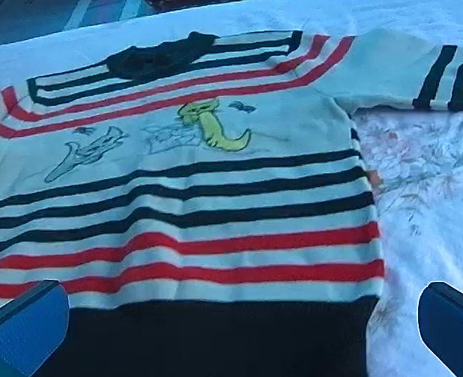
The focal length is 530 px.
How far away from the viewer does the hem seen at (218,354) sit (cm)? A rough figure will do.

Roughly 37 cm from the viewpoint.

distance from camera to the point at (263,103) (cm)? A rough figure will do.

The depth is 60 cm.

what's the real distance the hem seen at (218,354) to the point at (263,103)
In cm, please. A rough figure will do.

About 32 cm.

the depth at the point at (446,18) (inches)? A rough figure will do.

I'd say 28 in.

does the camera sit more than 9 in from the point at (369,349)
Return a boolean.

true

